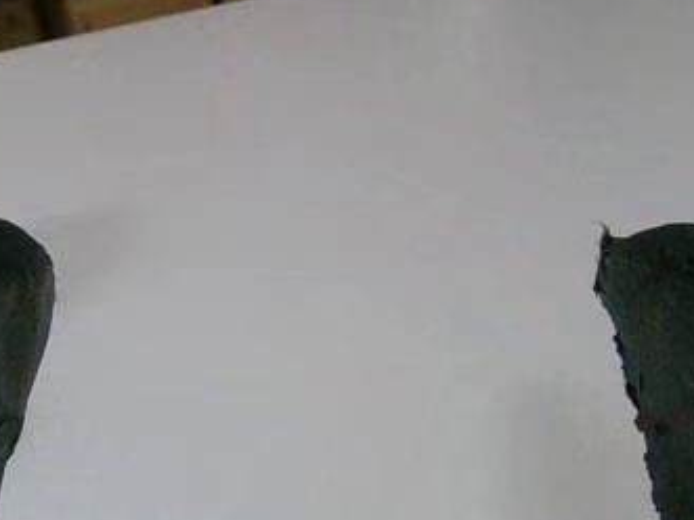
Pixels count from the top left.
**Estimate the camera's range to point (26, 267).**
9.1 centimeters.

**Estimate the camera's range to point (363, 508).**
25.4 centimeters.

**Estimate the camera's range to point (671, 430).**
9.1 centimeters.

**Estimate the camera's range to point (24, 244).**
9.3 centimeters.

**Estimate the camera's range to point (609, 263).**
10.1 centimeters.

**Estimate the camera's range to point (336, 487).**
26.1 centimeters.

